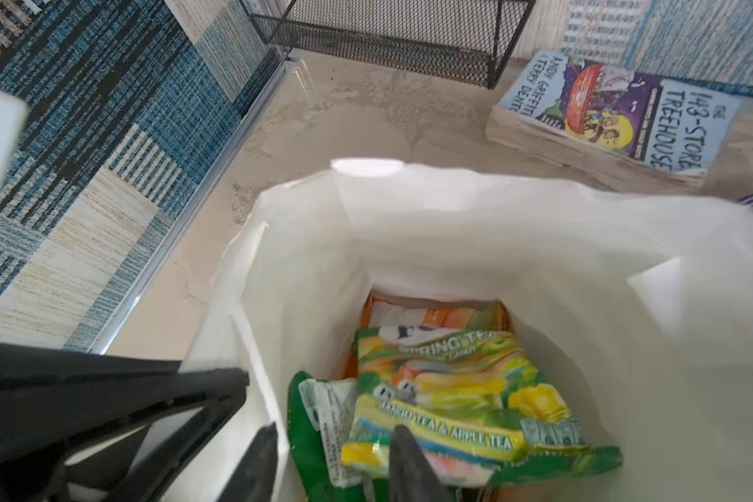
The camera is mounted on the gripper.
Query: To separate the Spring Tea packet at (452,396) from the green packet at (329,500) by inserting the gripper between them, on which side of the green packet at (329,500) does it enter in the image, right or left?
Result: right
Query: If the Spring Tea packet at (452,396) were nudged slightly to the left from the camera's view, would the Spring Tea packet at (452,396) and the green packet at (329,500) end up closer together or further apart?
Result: closer together
